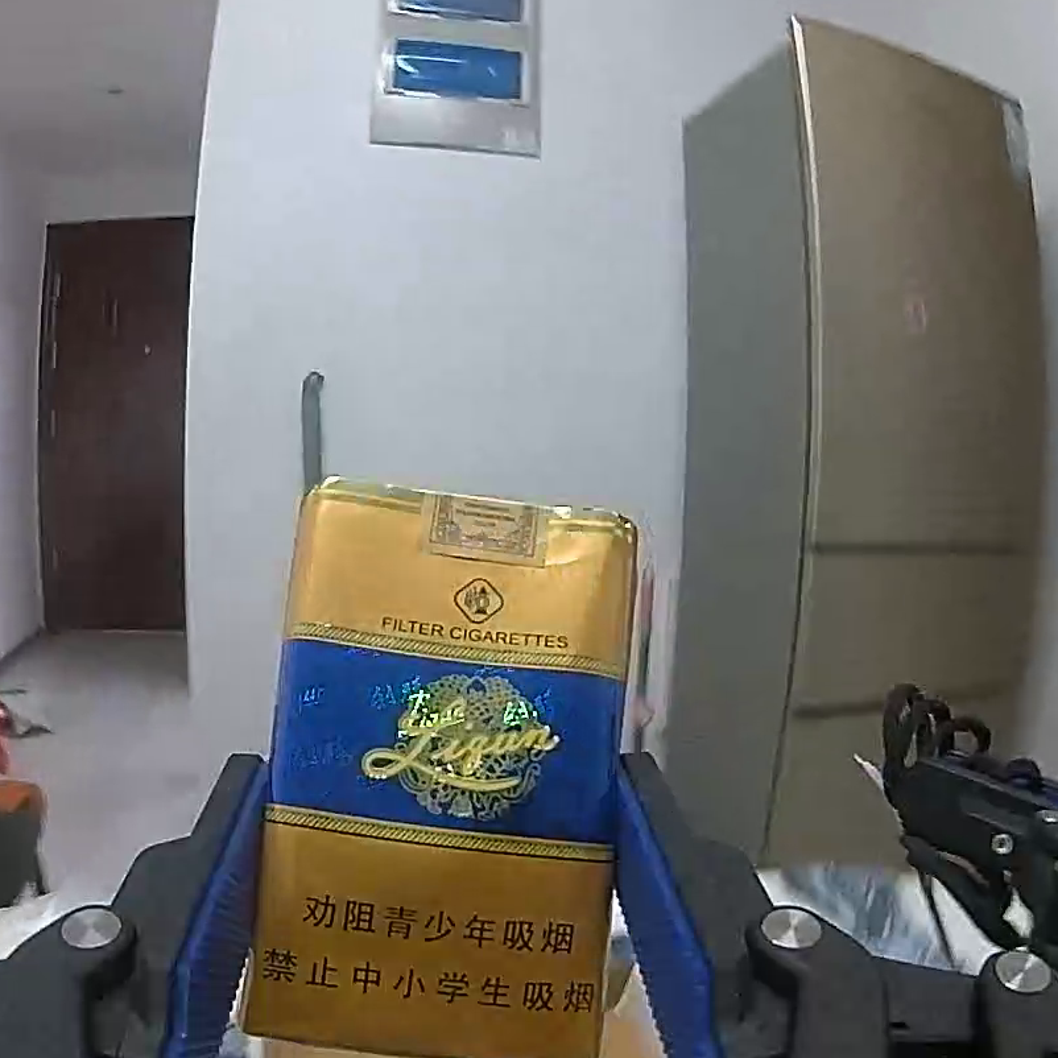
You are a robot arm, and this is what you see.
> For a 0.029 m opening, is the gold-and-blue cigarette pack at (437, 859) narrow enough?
no
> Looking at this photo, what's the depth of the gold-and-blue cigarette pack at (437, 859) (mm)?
About 104 mm from the camera.
